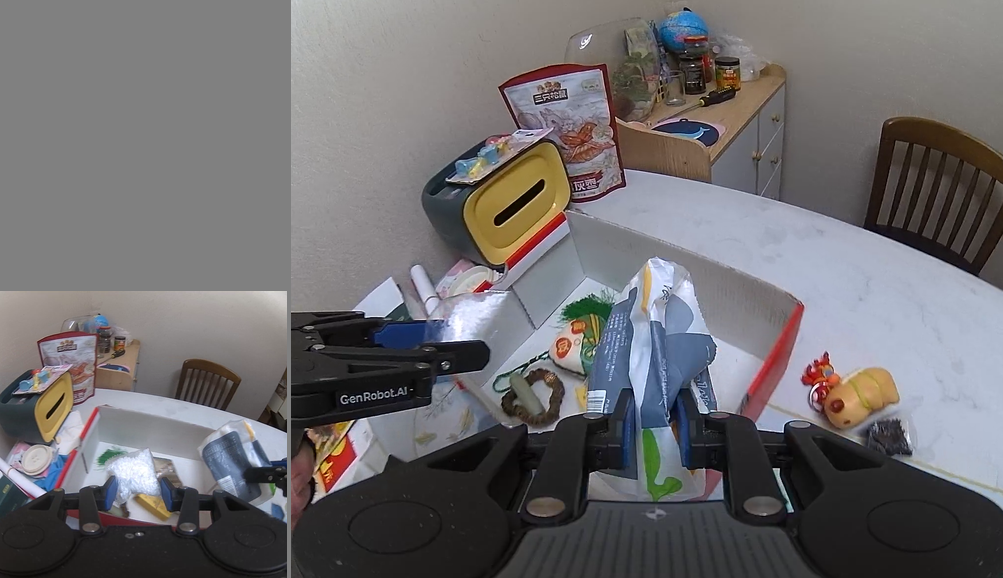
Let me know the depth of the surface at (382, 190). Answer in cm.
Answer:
43.5 centimetres.
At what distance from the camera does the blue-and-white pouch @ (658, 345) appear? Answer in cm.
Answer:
11.8 centimetres.
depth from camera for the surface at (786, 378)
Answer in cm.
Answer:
34.4 centimetres.
